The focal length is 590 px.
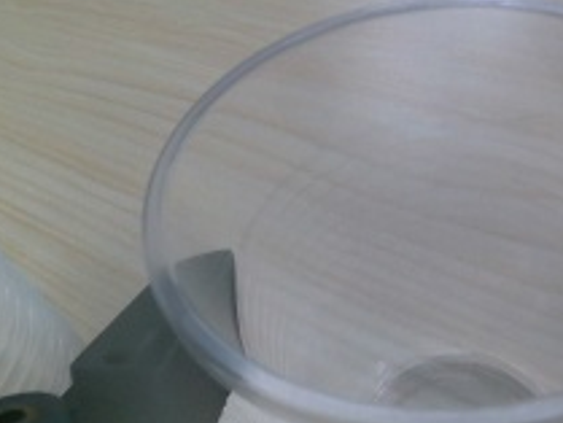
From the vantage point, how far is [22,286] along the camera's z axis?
0.517 feet

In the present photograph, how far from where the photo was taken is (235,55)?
281 mm

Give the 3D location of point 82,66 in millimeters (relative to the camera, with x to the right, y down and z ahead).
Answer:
(-92, -69, 304)

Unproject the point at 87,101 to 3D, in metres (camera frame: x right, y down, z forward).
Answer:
(-0.083, -0.048, 0.281)

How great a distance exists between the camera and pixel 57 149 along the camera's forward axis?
25.8 cm

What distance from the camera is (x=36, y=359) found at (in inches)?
5.86

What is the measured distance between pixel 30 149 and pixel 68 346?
0.409ft

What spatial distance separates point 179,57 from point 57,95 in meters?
0.057

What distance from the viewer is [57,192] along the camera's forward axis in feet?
0.780

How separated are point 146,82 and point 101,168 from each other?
57 millimetres

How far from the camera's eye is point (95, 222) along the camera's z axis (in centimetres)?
22.0

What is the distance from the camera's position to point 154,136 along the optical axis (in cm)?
24.9

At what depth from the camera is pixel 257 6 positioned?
311mm
